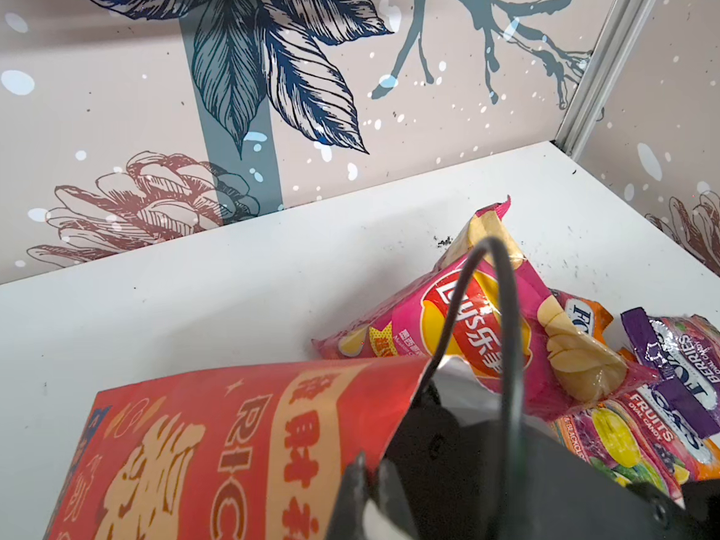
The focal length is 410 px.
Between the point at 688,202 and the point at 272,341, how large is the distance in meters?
0.66

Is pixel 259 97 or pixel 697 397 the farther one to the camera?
pixel 259 97

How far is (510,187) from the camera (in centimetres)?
67.1

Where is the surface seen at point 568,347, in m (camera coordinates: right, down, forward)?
(0.169, 0.058, 0.338)

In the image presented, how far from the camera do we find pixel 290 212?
1.951 feet

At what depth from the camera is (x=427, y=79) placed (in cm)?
58.6

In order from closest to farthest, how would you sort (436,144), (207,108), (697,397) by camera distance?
(697,397), (207,108), (436,144)

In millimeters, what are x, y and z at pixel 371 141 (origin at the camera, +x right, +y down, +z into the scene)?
(18, -181, 614)

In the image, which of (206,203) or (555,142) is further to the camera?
(555,142)

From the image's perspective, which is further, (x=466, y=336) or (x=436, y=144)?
(x=436, y=144)

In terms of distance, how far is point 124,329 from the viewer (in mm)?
462

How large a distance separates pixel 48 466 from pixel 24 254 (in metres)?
0.24

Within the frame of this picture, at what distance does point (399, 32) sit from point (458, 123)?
0.19m

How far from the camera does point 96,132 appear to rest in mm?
443

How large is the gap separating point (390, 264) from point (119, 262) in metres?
0.34

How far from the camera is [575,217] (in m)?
0.64

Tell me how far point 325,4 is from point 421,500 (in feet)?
1.60

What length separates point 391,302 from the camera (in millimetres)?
399

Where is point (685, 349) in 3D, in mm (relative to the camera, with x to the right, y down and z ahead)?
(349, 79, 445)

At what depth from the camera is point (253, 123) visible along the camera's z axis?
1.688ft

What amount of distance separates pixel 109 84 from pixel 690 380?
0.66 m

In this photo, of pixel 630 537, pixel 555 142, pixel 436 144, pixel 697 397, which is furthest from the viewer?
pixel 555 142

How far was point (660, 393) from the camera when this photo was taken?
16.78 inches
